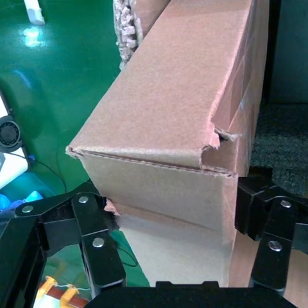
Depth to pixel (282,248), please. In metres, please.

about 0.093 m

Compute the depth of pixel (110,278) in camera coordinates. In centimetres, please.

about 8.2 cm

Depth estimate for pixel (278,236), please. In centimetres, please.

about 9.9 cm

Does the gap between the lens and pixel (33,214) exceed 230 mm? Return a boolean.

false

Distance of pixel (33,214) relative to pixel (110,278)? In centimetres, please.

about 5.0 cm

